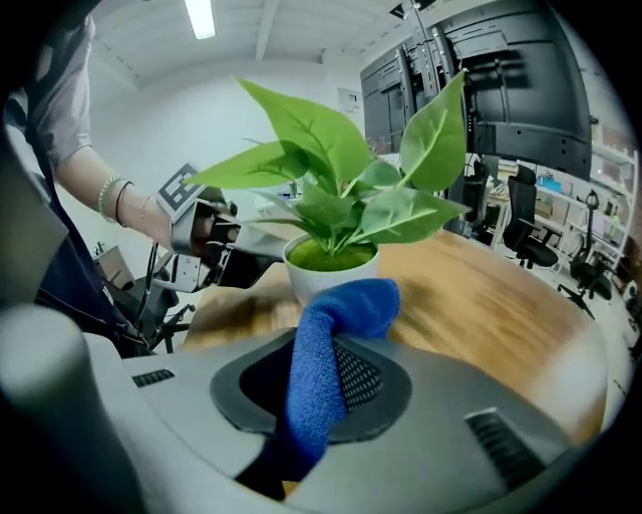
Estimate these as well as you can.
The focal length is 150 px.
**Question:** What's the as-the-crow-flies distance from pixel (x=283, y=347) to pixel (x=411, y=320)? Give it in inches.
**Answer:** 6.0in.

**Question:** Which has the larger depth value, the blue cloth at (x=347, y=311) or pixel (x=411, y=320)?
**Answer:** Pixel (x=411, y=320).

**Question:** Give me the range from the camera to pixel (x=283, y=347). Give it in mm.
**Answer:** 78mm.

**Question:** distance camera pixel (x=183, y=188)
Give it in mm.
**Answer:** 130mm.

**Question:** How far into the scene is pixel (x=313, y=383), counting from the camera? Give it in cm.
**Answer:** 6.3cm.

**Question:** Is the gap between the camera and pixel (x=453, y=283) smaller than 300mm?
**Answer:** Yes.

